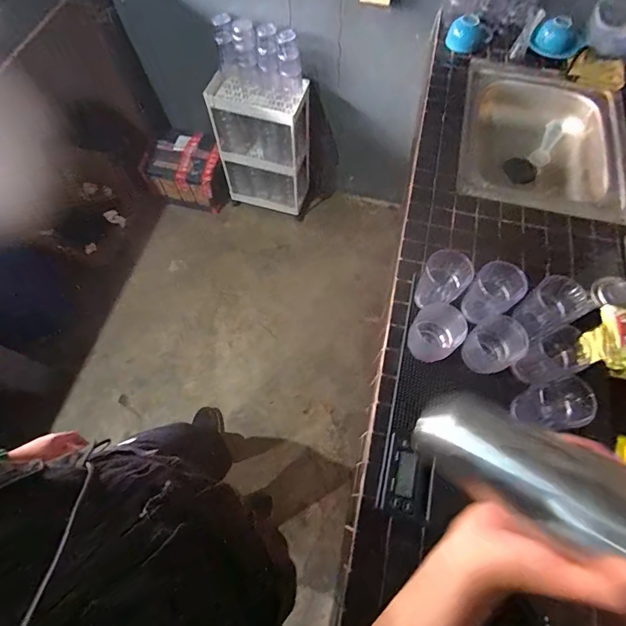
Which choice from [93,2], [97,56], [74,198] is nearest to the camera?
[93,2]

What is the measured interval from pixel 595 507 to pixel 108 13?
1.920 m

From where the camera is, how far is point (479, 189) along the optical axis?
2.894 feet

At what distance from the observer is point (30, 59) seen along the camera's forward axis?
144.0 cm

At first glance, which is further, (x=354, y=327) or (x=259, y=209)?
(x=259, y=209)

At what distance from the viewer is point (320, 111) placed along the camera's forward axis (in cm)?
163.8

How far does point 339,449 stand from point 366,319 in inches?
21.18

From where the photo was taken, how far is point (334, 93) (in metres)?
1.570

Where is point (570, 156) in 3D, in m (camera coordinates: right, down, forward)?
(0.740, -0.449, 1.080)

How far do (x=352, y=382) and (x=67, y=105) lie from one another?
65.97 inches

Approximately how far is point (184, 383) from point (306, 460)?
0.591 meters

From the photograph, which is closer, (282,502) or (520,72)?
(520,72)

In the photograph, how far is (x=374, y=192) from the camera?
6.559 feet

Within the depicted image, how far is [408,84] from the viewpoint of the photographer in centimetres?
150.9

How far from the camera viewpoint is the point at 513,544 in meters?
0.296

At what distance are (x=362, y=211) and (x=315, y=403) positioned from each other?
1001mm

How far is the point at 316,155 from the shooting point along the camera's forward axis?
1.836m

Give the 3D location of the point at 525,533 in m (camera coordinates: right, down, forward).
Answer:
(0.168, 0.174, 0.295)

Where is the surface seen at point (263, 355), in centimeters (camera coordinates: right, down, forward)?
(-21.2, 18.5, 163.3)

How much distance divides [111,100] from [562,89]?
1760mm

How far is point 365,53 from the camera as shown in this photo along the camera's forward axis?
1.402 m

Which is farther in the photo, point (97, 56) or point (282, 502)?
point (97, 56)

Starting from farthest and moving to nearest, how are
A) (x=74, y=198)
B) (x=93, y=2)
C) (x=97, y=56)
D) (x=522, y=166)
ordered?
(x=74, y=198)
(x=97, y=56)
(x=93, y=2)
(x=522, y=166)
